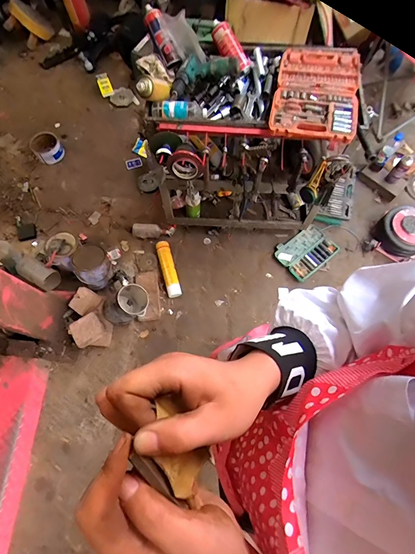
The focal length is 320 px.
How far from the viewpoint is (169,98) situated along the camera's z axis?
96.3 cm

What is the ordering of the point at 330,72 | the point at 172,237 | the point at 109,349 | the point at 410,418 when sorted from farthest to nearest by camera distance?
the point at 172,237, the point at 109,349, the point at 330,72, the point at 410,418

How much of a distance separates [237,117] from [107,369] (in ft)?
3.77

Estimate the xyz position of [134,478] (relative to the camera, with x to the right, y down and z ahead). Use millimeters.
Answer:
(-46, 126, 199)

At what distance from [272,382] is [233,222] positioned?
134.0 cm

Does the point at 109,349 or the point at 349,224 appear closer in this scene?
the point at 109,349

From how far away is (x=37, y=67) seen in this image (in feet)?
6.36

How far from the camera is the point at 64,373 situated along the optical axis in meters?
1.42

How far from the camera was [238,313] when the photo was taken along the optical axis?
1535 millimetres

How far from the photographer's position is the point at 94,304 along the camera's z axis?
1.46 meters

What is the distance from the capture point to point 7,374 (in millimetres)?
1388

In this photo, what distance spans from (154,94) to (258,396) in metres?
0.93

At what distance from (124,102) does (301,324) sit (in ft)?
6.38

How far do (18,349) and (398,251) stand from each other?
185.4cm

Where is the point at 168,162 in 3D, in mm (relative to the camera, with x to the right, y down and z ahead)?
(-119, -344, 958)

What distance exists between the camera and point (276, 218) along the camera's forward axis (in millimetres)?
1519

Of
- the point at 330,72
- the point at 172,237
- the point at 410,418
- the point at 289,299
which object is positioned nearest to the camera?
the point at 410,418

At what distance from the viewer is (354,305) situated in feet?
1.07

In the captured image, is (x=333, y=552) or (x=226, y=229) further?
(x=226, y=229)

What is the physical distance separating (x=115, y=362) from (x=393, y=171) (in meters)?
1.61

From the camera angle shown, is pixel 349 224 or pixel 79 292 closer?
pixel 79 292

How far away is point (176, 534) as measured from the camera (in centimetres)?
18.7

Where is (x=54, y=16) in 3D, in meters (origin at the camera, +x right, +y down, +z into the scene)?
(-0.999, -1.697, 2.073)
